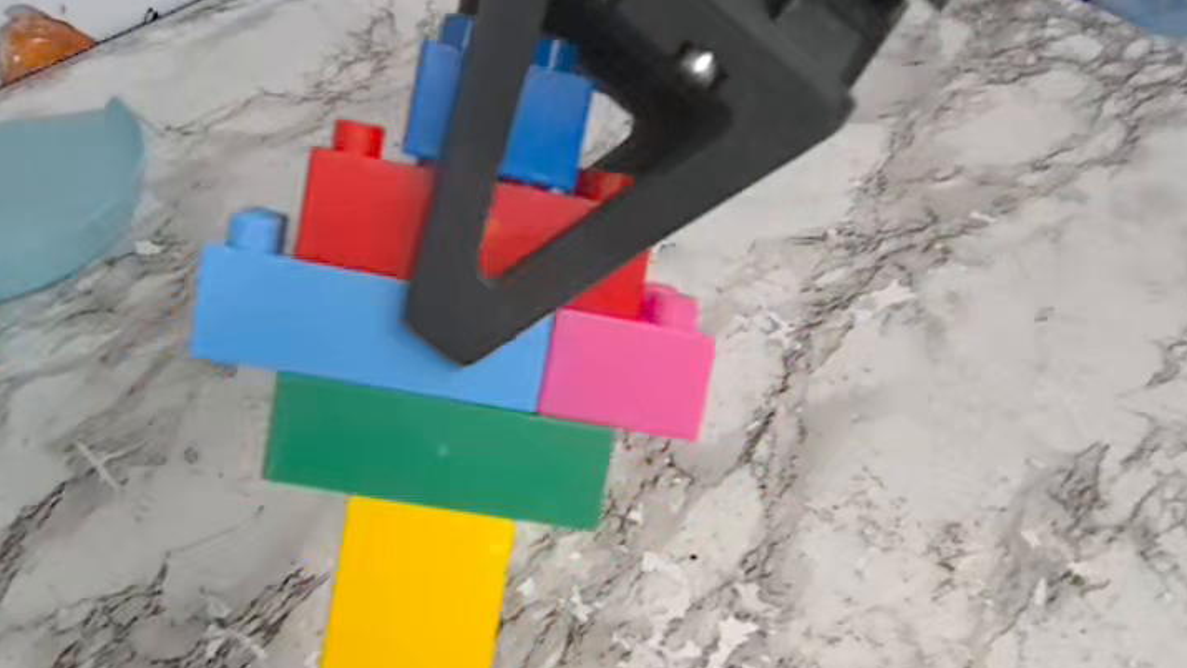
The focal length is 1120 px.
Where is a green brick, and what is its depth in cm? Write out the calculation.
Pixel: (354, 441)
Endpoints: (271, 426), (605, 480)
Apparent span = √((605 − 271)² + (480 − 426)²) = 338 px
True span ≈ 5.9 cm
Distance = focal length × true span / apparent span = 1120 × 5.9 / 338 = 19.6 cm
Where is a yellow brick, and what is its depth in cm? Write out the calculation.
Pixel: (420, 559)
Endpoints: (333, 599), (497, 624)
Apparent span = √((497 − 333)² + (624 − 599)²) = 166 px
True span ≈ 3.1 cm
Distance = focal length × true span / apparent span = 1120 × 3.1 / 166 = 20.9 cm
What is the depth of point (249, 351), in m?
0.188
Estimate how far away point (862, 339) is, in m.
0.478
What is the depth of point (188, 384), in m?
0.449
